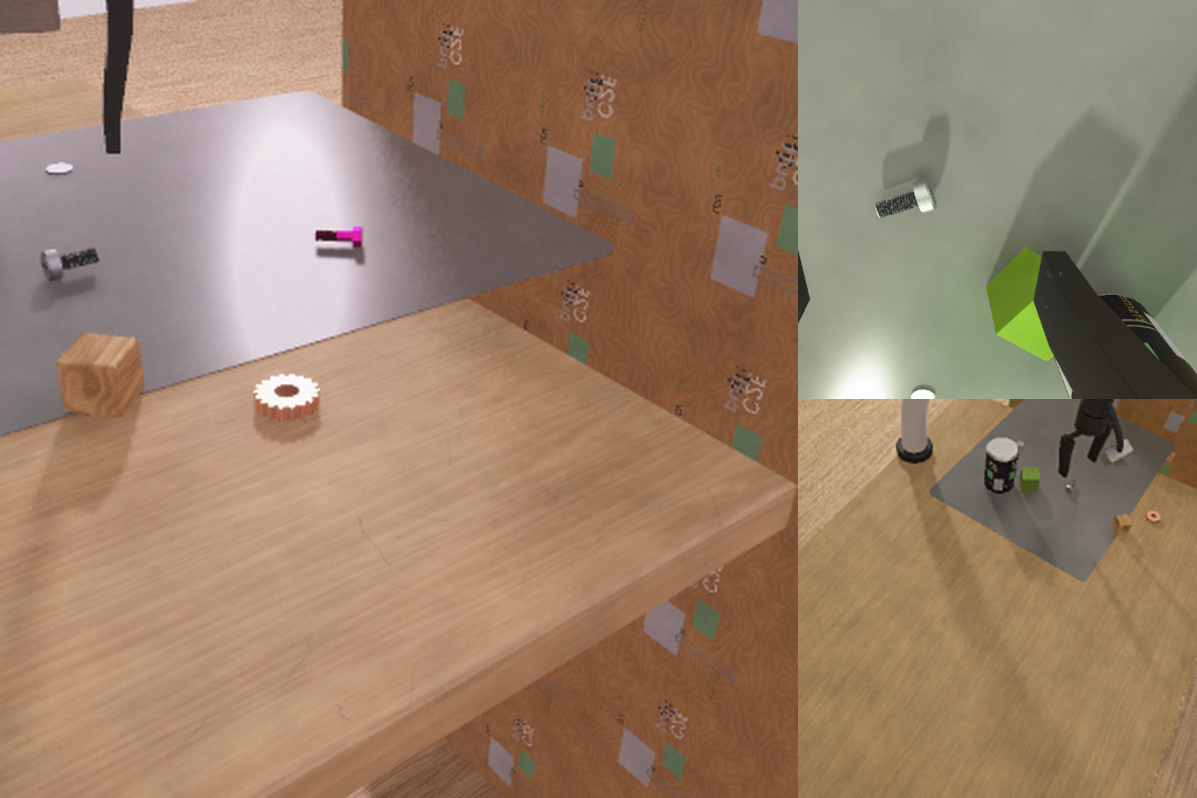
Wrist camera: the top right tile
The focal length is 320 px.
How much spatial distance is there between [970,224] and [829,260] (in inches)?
3.82

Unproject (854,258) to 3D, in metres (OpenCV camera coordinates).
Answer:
(-0.095, 0.040, 0.201)

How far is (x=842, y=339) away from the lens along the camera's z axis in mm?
230

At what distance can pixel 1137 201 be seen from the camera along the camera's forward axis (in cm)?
21.7

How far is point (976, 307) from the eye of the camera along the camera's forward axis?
9.29 inches

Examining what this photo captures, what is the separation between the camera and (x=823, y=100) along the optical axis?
0.511 feet

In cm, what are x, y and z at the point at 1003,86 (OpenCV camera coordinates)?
(0.2, -5.9, 17.1)

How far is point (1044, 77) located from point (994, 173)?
0.057m

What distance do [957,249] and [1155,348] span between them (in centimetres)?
12.7

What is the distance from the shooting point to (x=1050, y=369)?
0.278m

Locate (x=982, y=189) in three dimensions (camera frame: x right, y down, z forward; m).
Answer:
(-0.010, -0.006, 0.195)

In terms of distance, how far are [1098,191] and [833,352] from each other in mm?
227

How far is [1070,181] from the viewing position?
0.203m

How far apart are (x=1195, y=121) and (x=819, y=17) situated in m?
0.203

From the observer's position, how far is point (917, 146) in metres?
0.176

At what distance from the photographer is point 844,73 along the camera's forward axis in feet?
0.501

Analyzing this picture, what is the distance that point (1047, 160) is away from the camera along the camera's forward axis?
19.4 cm
